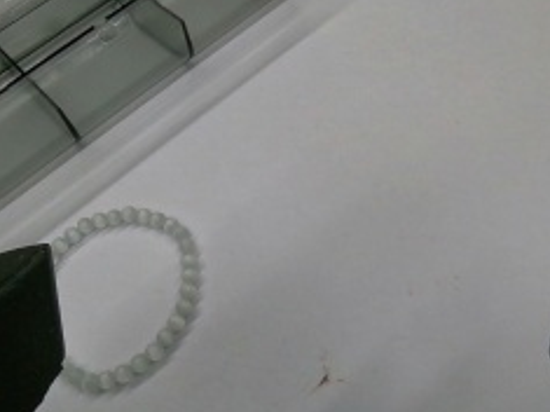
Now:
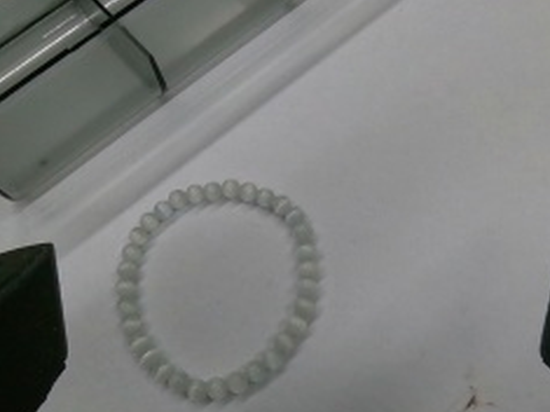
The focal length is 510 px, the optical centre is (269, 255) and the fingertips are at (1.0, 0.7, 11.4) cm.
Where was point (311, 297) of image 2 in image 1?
[192, 299]
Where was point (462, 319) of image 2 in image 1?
[320, 311]
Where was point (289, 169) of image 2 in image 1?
[179, 196]
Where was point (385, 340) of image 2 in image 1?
[253, 332]
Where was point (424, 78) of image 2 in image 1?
[297, 116]
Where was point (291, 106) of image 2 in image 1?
[185, 145]
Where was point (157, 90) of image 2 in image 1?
[71, 137]
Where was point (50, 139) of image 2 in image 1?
out of view
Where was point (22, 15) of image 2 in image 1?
out of view
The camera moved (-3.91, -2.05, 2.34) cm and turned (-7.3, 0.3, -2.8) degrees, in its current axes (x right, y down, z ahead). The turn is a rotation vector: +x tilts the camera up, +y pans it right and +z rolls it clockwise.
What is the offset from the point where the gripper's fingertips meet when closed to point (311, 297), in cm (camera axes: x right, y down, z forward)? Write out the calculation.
Same point in image 1: (192, 299)
Lens distortion: small
Without the rotation = (192, 299) rotated by (7.3, -0.3, 2.8) degrees = (189, 230)
Disparity in x = 189 - 311 = -122 px
Pixels from centre = 189 - 269 = -80 px
Depth = (focal length × move right - pixels from centre × move ahead) / disparity = (510 × (-3.91) - (-80) × 2.34) / (-122) = (-1994.1 - (-187.2)) / (-122) = -1806.9 / (-122) = 14.8 cm
Right of the camera = (x - centre x) × depth / focal length = (311 - 269) × 14.8 / 510 = 1.2 cm
Down from the camera = (y - centre y) × depth / focal length = (297 - 255) × 14.8 / 510 = 1.2 cm
From the fingertips = (right, down, depth) - fingertips = (1.2, 1.2, 14.8) - (1.0, 0.7, 11.4) = (0.2, 0.5, 3.4) cm
Between the fingers? no
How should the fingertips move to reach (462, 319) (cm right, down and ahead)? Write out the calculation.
Same point in image 1: (320, 311)
Lens distortion: small
Without the rotation = (320, 311) rotated by (7.3, -0.3, 2.8) degrees = (316, 248)
Disparity in x = 316 - 462 = -146 px
Pixels from centre = 316 - 269 = 47 px
Depth = (focal length × move right - pixels from centre × move ahead) / disparity = (510 × (-3.91) - 47 × 2.34) / (-146) = (-1994.1 - 109.98) / (-146) = -2104.08 / (-146) = 14.4 cm
Right of the camera = (x - centre x) × depth / focal length = (462 - 269) × 14.4 / 510 = 5.4 cm
Down from the camera = (y - centre y) × depth / focal length = (319 - 255) × 14.4 / 510 = 1.8 cm
From the fingertips = (right, down, depth) - fingertips = (5.4, 1.8, 14.4) - (1.0, 0.7, 11.4) = (4.4, 1.1, 3.0) cm
Between the fingers? no
